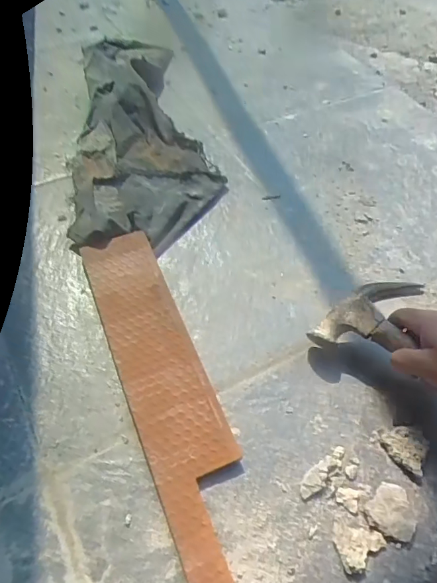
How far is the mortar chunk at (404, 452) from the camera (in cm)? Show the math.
Edges: (384, 429), (420, 478)
True span ≈ 6.0 cm
Span in the image = sqrt((420 - 384)^2 + (478 - 429)^2) = 61 px
Focal length ≈ 450 px
Depth = focal length * true span / span in the image = 450 * 6.0 / 61 = 44.3 cm
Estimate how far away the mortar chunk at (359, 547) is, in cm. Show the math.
Edges: (360, 526), (360, 574)
True span ≈ 4.2 cm
Span in the image = 574 - 526 = 48 px
Depth = focal length * true span / span in the image = 450 * 4.2 / 48 = 39.4 cm
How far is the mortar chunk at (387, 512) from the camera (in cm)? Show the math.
Edges: (365, 503), (411, 539)
True span ≈ 5.3 cm
Span in the image = sqrt((411 - 365)^2 + (539 - 503)^2) = 58 px
Depth = focal length * true span / span in the image = 450 * 5.3 / 58 = 41.1 cm
